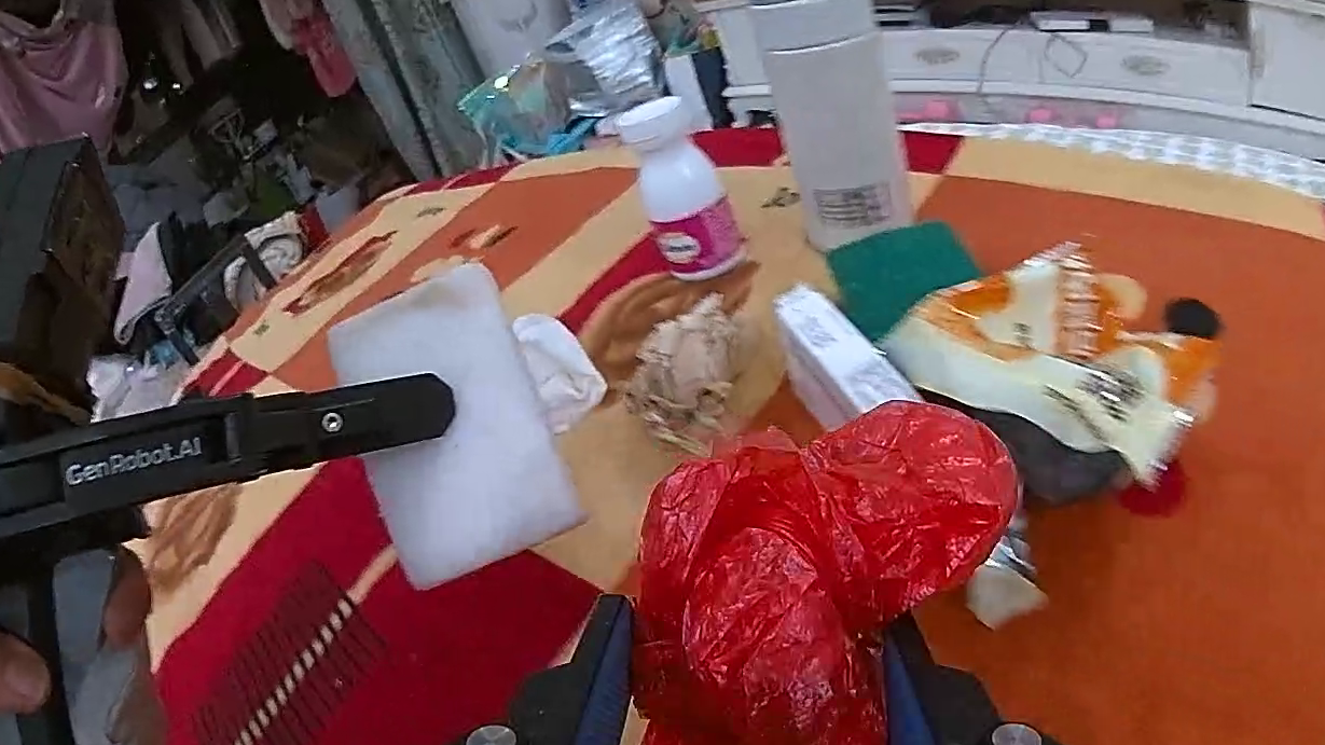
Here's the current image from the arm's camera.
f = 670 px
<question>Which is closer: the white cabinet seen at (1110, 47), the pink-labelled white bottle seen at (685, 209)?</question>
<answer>The pink-labelled white bottle.</answer>
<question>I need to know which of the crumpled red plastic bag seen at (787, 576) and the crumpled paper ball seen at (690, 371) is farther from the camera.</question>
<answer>The crumpled paper ball.</answer>
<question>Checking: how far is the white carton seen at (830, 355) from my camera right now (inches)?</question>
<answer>Approx. 9.3 inches.</answer>
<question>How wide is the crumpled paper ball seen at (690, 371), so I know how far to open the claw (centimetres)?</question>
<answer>Approx. 4.2 centimetres.</answer>
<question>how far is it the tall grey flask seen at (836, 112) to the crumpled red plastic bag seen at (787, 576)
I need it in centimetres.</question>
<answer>Approx. 28.4 centimetres.</answer>
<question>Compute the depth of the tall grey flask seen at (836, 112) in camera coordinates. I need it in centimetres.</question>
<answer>Approx. 30.4 centimetres.</answer>
